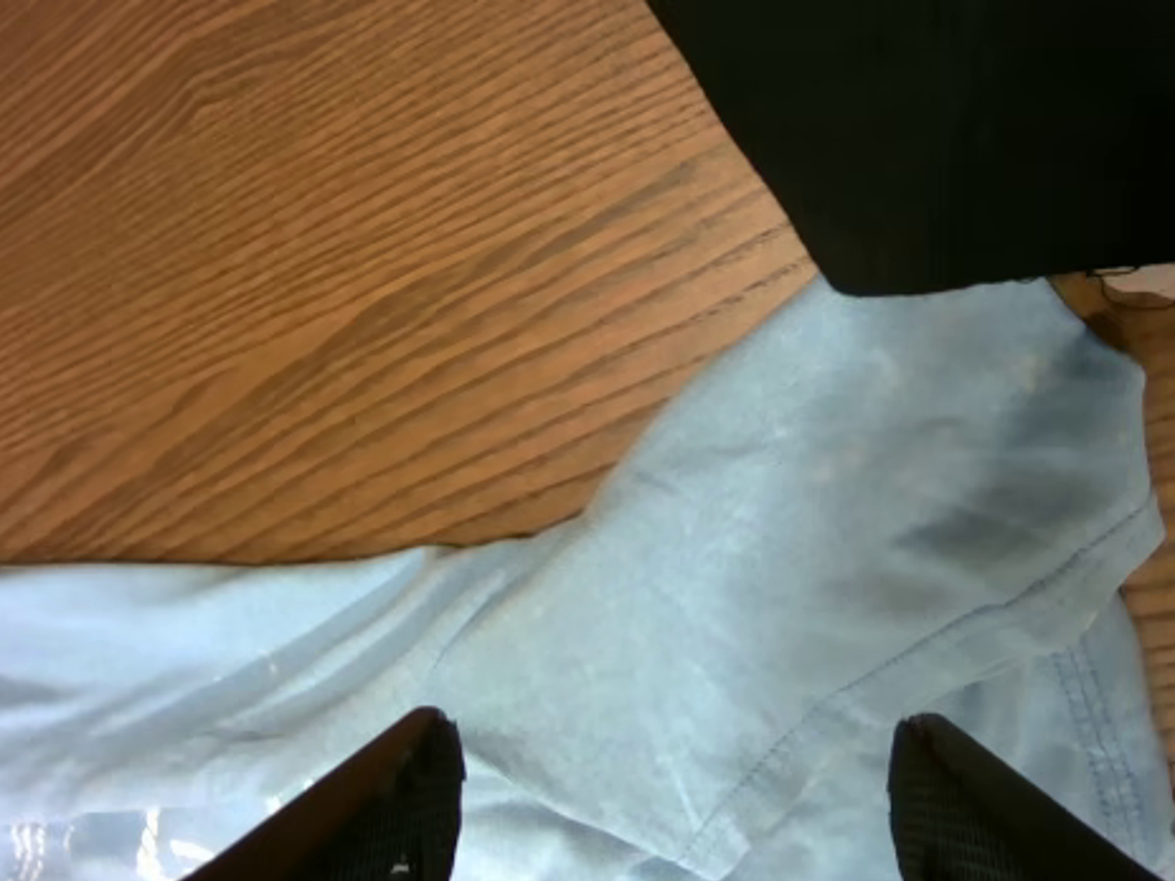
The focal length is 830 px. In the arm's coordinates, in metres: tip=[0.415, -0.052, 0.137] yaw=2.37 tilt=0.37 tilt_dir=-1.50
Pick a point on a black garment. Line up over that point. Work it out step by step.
Black garment: at (993, 140)
Where the gripper would land: (817, 491)
Offset right in the picture ≈ 0.032 m
Offset up in the picture ≈ 0.072 m
Picture right, in the arm's axes = (cos(yaw), sin(yaw)) = (cos(2.37), sin(2.37)) = (-0.717, 0.697)
Picture up, in the arm's axes = (-sin(yaw), cos(yaw)) = (-0.697, -0.717)
Move = offset right × picture right + offset up × picture up = 0.032 × (-0.717, 0.697) + 0.072 × (-0.697, -0.717) = (-0.073, -0.029) m
New position = tip + move = (0.415, -0.052) + (-0.073, -0.029) = (0.342, -0.081) m
Length of the move = √((-0.073)² + (-0.029)²) = 0.079 m
Lined up to begin with (within 0.02 m)? 0.079 ≥ 0.02, so no
